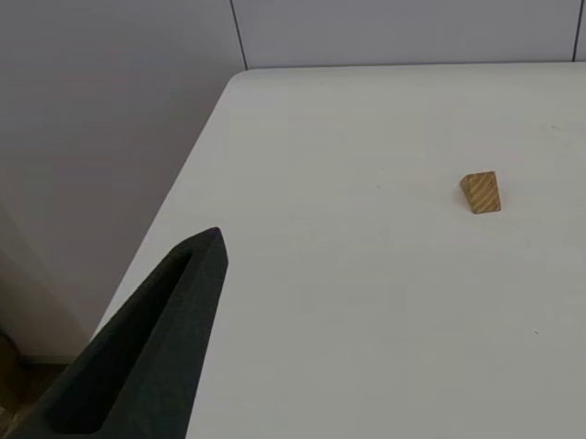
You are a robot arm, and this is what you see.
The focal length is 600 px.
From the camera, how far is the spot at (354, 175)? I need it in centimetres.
56.0
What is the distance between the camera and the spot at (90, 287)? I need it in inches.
44.6
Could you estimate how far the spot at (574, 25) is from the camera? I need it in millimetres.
661
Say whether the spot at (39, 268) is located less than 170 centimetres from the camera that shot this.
Yep
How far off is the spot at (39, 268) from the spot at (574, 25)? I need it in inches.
38.5
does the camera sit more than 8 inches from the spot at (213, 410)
Yep
